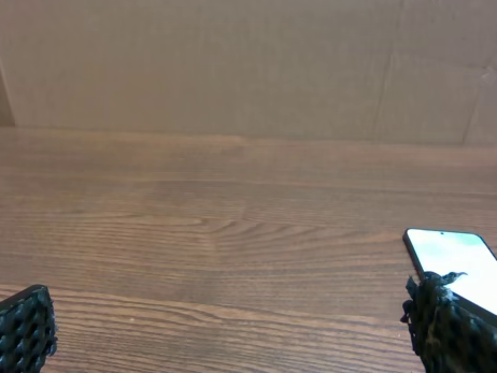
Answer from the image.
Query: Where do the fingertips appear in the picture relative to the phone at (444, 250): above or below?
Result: below
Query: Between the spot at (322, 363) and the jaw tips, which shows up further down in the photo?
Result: the spot at (322, 363)
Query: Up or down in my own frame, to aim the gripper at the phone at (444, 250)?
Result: down
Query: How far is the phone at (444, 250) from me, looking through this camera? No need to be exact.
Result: approximately 34 centimetres
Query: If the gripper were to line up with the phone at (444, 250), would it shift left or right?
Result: right
